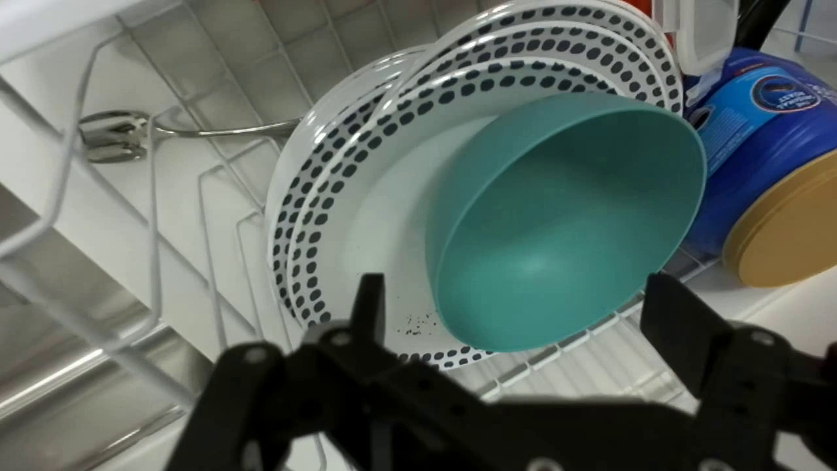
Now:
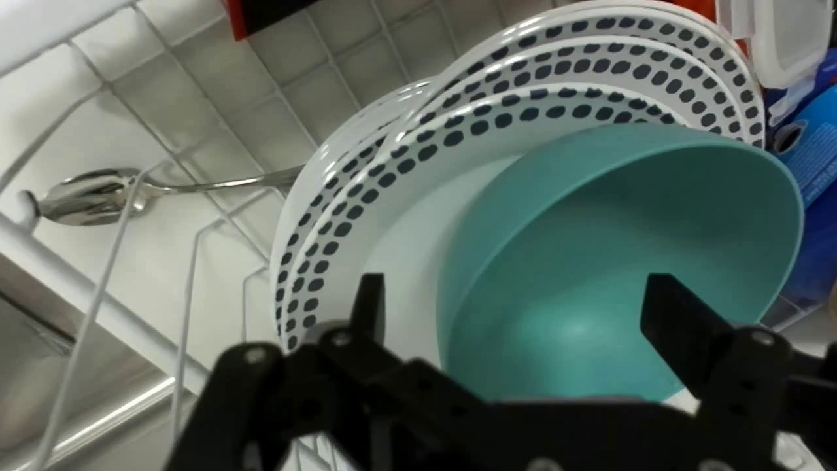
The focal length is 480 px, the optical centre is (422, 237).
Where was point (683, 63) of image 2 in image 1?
[625, 48]
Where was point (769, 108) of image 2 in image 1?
[686, 92]
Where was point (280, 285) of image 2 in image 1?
[280, 223]
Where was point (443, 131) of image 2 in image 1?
[440, 90]
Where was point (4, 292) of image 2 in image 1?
out of view
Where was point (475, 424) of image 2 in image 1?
on the gripper
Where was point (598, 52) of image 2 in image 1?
[562, 34]
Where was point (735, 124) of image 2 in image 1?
[661, 102]
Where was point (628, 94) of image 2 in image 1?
[584, 70]
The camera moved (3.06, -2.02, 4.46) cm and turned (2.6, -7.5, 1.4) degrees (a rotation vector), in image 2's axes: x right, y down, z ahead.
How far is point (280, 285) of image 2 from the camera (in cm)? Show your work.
Match in image 1: (280, 223)
Lens distortion: small
Corrected for the turn = (280, 223) rotated by (-2.6, 7.5, -1.4) degrees = (346, 248)
Shift in x = 346 - 280 = 66 px
Pixels from centre = 346 - 422 = -76 px
Depth = (focal length * move right - pixels from centre * move ahead) / shift = (480 * 3.06 - (-76) * 4.46) / 66 = (1468.8 - (-338.96)) / 66 = 1807.76 / 66 = 27.4 cm
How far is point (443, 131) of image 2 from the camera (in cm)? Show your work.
Match in image 1: (440, 90)
Lens distortion: small
Corrected for the turn = (440, 90) rotated by (-2.6, 7.5, -1.4) degrees = (500, 111)
Shift in x = 500 - 443 = 57 px
Pixels from centre = 500 - 422 = 78 px
Depth = (focal length * move right - pixels from centre * move ahead) / shift = (480 * 3.06 - 78 * 4.46) / 57 = (1468.8 - 347.88) / 57 = 1120.92 / 57 = 19.7 cm
